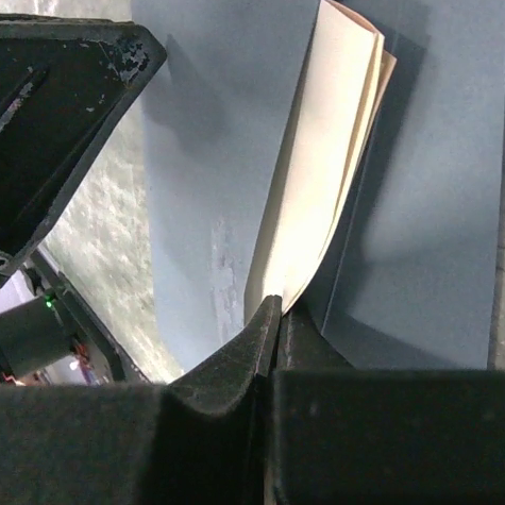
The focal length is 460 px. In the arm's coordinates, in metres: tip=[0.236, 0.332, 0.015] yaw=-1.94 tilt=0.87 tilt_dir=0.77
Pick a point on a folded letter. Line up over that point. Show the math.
Folded letter: at (319, 175)
Where the gripper would land: (299, 298)
Offset right in the picture ≈ 0.011 m
Offset up in the picture ≈ 0.047 m
Picture right, in the arm's axes = (cos(yaw), sin(yaw)) = (cos(-1.94), sin(-1.94)) = (-0.361, -0.933)
Picture up, in the arm's axes = (-sin(yaw), cos(yaw)) = (0.933, -0.361)
Move = offset right * picture right + offset up * picture up = 0.011 * (-0.361, -0.933) + 0.047 * (0.933, -0.361) = (0.040, -0.027) m
Target = tip + move = (0.236, 0.332) + (0.040, -0.027) = (0.276, 0.305) m
Length of the move = sqrt(0.040^2 + (-0.027)^2) = 0.048 m
Lined up before the move (within 0.02 m)? 0.048 >= 0.02, so no
